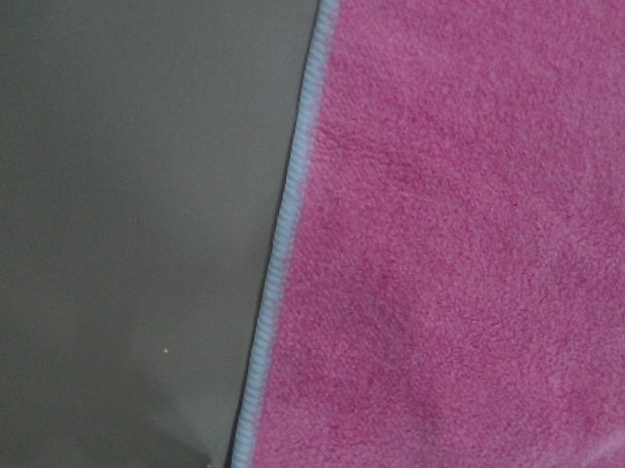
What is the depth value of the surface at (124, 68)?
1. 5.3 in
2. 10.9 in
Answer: 1
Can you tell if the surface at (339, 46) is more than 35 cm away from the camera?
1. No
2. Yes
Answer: 1
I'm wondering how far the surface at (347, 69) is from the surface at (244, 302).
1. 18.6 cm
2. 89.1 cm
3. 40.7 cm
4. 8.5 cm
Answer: 4
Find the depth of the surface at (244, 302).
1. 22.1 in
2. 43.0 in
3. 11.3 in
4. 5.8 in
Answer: 4
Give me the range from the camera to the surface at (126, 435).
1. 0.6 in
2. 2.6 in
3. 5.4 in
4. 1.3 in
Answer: 3
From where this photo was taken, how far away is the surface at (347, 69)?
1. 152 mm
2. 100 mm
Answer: 1
